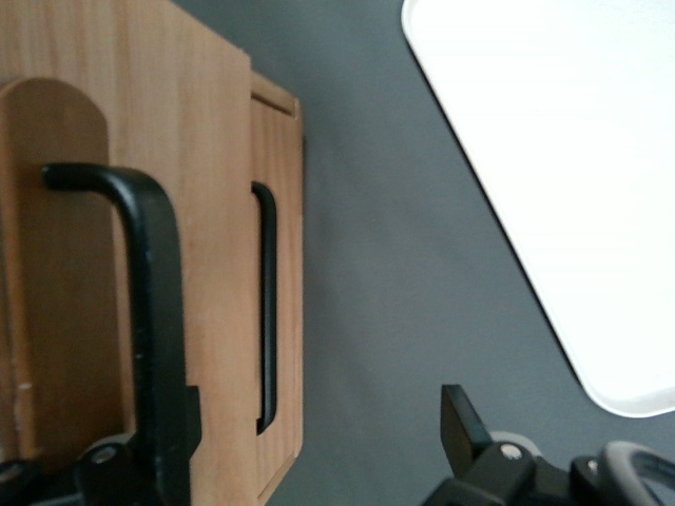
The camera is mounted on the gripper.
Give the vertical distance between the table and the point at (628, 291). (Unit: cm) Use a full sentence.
The point at (628, 291) is 0.0 cm above the table.

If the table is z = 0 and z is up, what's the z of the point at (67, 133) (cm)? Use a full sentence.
Relative to the table, the height of the point at (67, 133) is 26.6 cm.

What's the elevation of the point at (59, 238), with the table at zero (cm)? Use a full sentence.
The point at (59, 238) is 27.0 cm above the table.

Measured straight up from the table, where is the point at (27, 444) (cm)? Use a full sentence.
Measured up from the table, the point at (27, 444) is at 28.7 cm.

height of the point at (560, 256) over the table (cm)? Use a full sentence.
The point at (560, 256) is 0.0 cm above the table.

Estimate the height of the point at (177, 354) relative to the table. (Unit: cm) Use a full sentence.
Relative to the table, the height of the point at (177, 354) is 27.4 cm.

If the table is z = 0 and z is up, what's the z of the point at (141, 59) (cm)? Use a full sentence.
Measured up from the table, the point at (141, 59) is at 23.5 cm.

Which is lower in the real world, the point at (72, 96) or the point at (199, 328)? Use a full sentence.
The one that's lower is the point at (199, 328).

